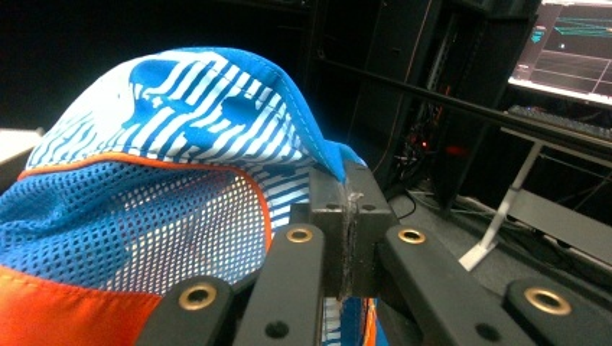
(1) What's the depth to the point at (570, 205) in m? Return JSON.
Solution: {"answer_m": 1.55}
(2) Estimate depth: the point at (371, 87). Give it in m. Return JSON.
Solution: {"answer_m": 1.53}
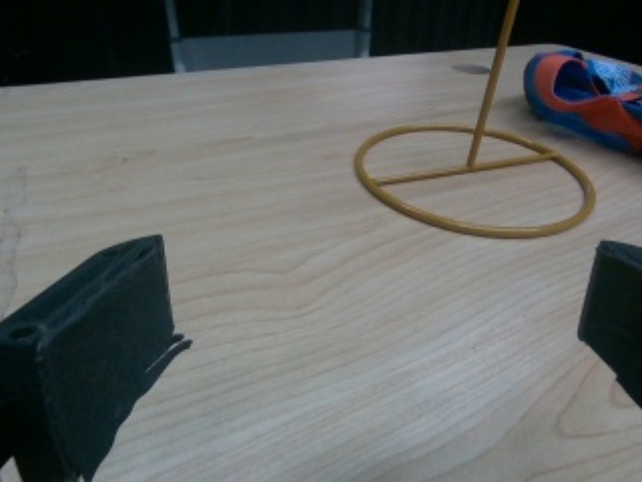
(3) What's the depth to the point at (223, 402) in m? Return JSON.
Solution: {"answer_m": 0.15}
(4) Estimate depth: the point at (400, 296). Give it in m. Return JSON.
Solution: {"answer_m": 0.20}
